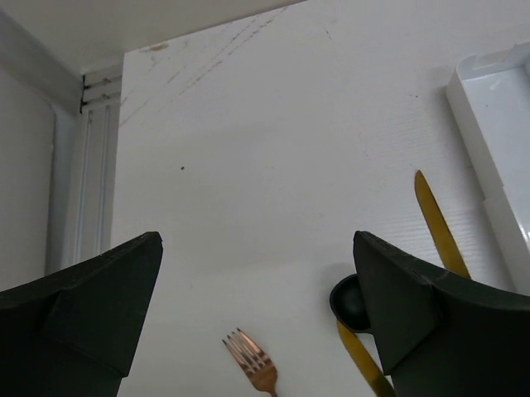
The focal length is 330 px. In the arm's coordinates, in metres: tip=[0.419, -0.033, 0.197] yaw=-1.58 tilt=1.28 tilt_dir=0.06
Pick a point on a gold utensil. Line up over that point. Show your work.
Gold utensil: at (444, 241)
Going straight down, the gripper lands at: (304, 287)
Offset right in the picture ≈ 0.132 m
Offset up in the picture ≈ 0.036 m
Picture right, in the arm's axes = (cos(yaw), sin(yaw)) = (cos(-1.58), sin(-1.58)) = (-0.009, -1.000)
Picture up, in the arm's axes = (-sin(yaw), cos(yaw)) = (1.000, -0.009)
Move = offset right · picture right + offset up · picture up = 0.132 · (-0.009, -1.000) + 0.036 · (1.000, -0.009) = (0.035, -0.132) m
Target = tip + move = (0.419, -0.033) + (0.035, -0.132) = (0.454, -0.165) m
Length of the move = √(0.035² + (-0.132)²) = 0.137 m
Already lined up (within 0.02 m)? 0.137 ≥ 0.02, so no
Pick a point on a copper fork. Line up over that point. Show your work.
Copper fork: at (257, 364)
Going straight down, the gripper lands at: (304, 287)
Offset right in the picture ≈ -0.047 m
Offset up in the picture ≈ -0.068 m
Picture right, in the arm's axes = (cos(yaw), sin(yaw)) = (cos(-1.58), sin(-1.58)) = (-0.009, -1.000)
Picture up, in the arm's axes = (-sin(yaw), cos(yaw)) = (1.000, -0.009)
Move = offset right · picture right + offset up · picture up = -0.047 · (-0.009, -1.000) + (-0.068) · (1.000, -0.009) = (-0.068, 0.048) m
Target = tip + move = (0.419, -0.033) + (-0.068, 0.048) = (0.351, 0.015) m
Length of the move = √((-0.068)² + 0.048²) = 0.083 m
Already lined up (within 0.02 m)? 0.083 ≥ 0.02, so no
